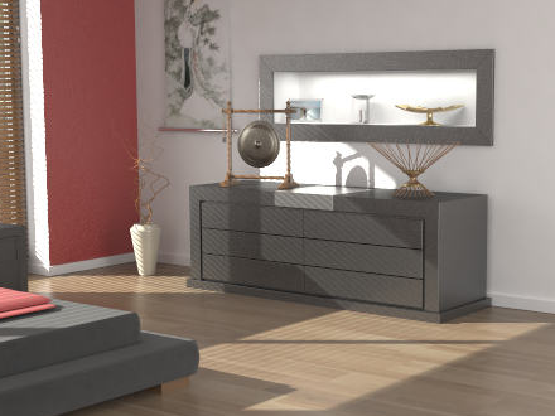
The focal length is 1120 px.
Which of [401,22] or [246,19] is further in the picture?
[246,19]

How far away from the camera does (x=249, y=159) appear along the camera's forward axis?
6.55 meters

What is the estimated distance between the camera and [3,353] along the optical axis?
390 cm

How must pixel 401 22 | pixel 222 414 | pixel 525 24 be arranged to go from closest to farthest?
pixel 222 414
pixel 525 24
pixel 401 22

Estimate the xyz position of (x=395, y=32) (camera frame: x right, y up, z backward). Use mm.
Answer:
(659, 982, -6264)

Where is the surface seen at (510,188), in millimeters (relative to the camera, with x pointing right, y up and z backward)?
(1230, 103, -5903)

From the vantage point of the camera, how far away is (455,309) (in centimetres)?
569

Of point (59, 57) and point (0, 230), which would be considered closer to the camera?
point (0, 230)

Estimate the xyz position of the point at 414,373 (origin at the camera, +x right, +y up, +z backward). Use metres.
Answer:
(0.57, -0.69, -4.62)

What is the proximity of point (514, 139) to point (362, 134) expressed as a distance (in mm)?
951

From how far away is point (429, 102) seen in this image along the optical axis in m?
6.46

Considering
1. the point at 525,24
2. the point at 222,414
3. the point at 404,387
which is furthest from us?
the point at 525,24

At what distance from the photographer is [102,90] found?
7.36 m

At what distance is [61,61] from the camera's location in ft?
23.2

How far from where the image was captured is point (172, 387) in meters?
4.38

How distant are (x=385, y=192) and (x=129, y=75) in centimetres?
229

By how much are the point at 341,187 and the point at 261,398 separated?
7.73 feet

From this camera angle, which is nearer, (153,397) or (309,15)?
(153,397)

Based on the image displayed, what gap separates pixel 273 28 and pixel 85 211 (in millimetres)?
1729

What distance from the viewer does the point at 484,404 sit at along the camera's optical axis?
4.17 meters

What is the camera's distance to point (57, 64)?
7056 mm

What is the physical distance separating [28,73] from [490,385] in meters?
3.89

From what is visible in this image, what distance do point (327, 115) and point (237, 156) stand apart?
24.9 inches
